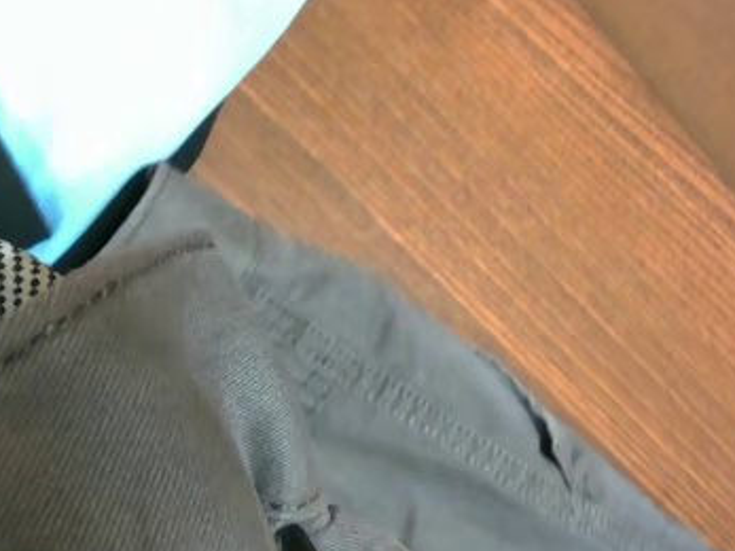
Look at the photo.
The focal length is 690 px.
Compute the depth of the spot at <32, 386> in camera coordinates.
6.6 centimeters
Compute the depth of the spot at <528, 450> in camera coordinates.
26.1 centimeters
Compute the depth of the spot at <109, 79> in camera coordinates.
19.6 centimeters
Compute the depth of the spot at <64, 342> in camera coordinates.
6.9 centimeters
